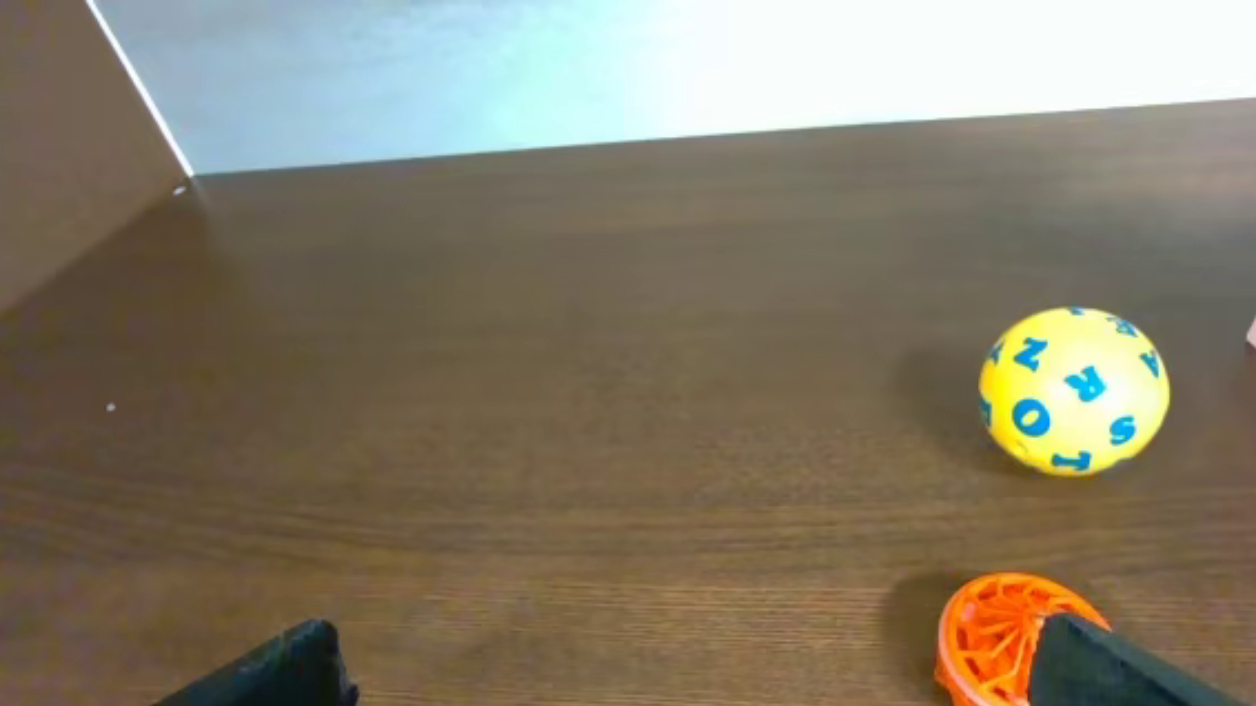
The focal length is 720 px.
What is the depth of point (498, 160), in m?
0.600
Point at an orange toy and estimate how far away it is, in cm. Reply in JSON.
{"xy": [1001, 602], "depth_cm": 22.7}
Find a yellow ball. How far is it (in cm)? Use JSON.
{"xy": [1072, 374], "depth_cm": 25.3}
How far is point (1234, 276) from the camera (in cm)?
37.7
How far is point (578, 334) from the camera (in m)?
0.403
